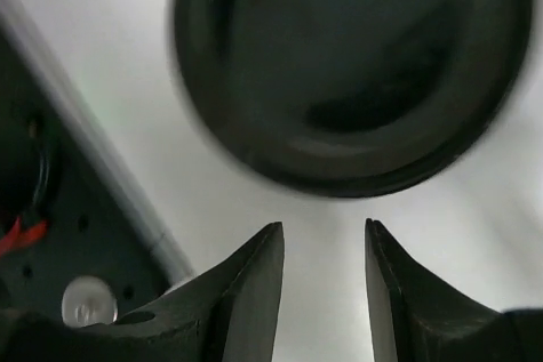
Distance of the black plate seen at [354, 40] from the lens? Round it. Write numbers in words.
nineteen centimetres
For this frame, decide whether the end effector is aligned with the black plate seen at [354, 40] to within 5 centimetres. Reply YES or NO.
YES
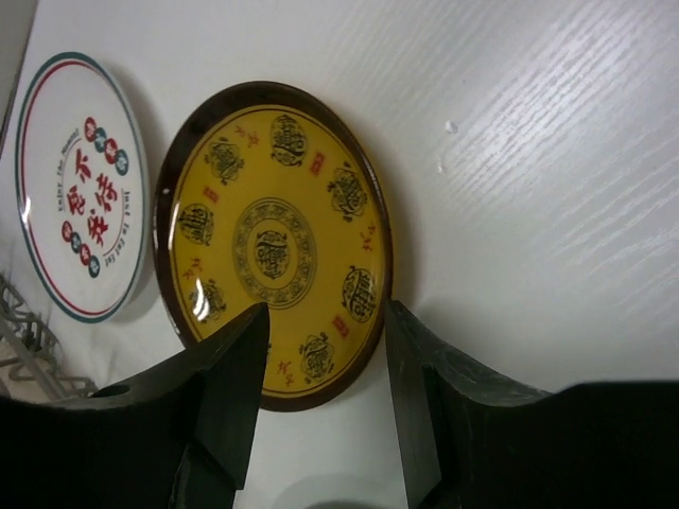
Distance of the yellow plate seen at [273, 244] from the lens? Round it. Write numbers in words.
twenty centimetres
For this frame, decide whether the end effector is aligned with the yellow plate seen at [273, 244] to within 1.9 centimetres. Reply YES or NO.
NO
